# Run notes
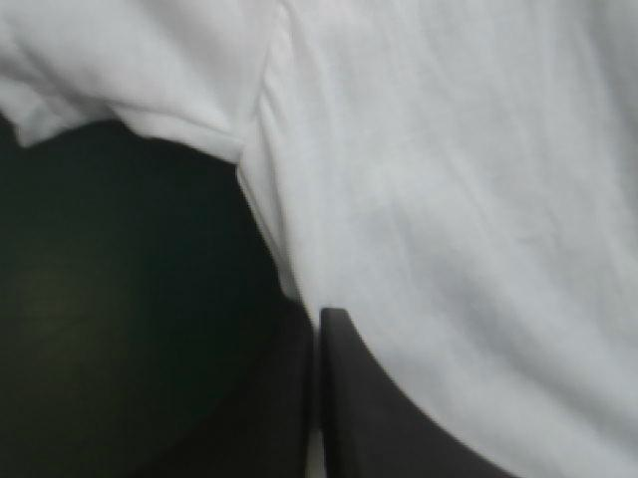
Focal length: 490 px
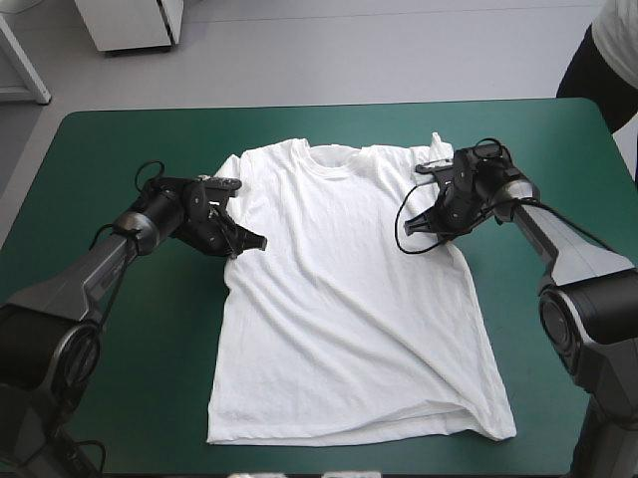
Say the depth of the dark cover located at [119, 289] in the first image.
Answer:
Roughly 14.1 cm.
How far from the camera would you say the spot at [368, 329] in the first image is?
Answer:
Roughly 13.2 cm.
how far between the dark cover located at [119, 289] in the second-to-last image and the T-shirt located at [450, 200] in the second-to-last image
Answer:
Roughly 9.7 cm.
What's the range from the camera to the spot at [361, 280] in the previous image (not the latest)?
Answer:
Roughly 13.3 cm.
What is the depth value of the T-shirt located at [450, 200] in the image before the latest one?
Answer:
Roughly 13.9 cm.
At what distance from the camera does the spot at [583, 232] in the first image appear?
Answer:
Roughly 14.5 cm.
